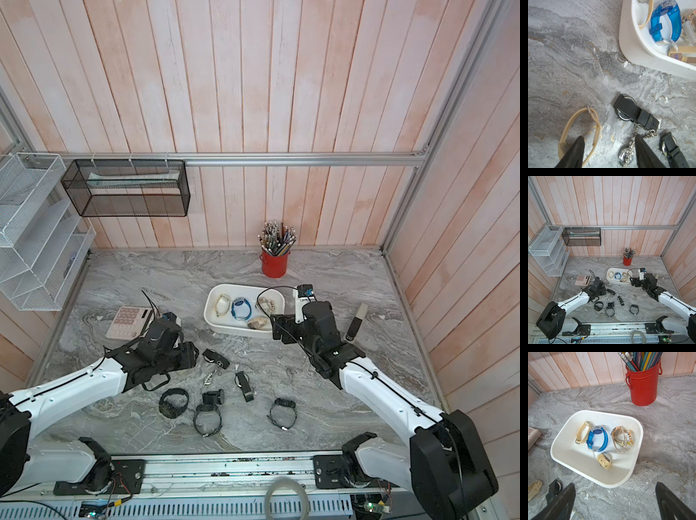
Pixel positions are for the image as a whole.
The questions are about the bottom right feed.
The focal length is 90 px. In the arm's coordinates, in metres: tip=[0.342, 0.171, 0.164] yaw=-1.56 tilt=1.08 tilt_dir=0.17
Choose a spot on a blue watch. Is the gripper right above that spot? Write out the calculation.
Blue watch: pixel (598, 439)
Going straight down, the gripper lands at: (635, 496)
Gap right in the image ~ -0.111 m
Gap up in the image ~ 0.156 m
Image right, in the arm's axes = (cos(yaw), sin(yaw)) = (cos(-1.56), sin(-1.56)) = (0.011, -1.000)
Image up, in the arm's axes = (-sin(yaw), cos(yaw)) = (1.000, 0.011)
Move = gap right * image right + gap up * image up = -0.111 * (0.011, -1.000) + 0.156 * (1.000, 0.011) = (0.155, 0.113) m
New position = tip + move = (0.342, 0.171) + (0.155, 0.113) = (0.497, 0.284) m
Length of the move = sqrt(0.155**2 + 0.113**2) = 0.192 m
Lined up (within 0.02 m)? 0.192 >= 0.02, so no
